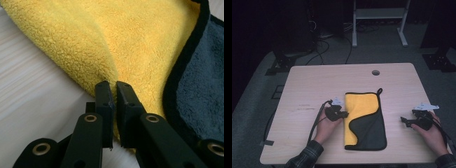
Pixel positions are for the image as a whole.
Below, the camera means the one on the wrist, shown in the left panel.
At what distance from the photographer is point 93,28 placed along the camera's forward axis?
4.87 inches

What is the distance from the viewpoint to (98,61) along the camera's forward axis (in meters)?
0.100

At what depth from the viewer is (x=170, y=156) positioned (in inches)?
1.97

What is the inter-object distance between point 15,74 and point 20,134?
0.151ft

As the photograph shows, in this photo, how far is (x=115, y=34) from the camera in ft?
0.451

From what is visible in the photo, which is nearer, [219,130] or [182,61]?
[219,130]

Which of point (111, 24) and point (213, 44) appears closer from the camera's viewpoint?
point (111, 24)

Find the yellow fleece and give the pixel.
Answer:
(104, 52)

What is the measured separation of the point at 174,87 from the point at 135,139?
5.9 centimetres

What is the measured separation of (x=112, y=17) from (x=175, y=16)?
0.268 feet

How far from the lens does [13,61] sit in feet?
0.375

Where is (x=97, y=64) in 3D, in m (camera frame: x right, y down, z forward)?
(-0.010, -0.013, 0.099)

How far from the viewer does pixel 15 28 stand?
129 mm

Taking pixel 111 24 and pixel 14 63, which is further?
pixel 111 24

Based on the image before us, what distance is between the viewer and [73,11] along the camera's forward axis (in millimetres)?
130

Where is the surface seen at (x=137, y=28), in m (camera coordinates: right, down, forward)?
(0.025, -0.055, 0.154)

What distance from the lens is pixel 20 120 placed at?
0.317 feet

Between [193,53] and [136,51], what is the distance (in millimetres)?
54
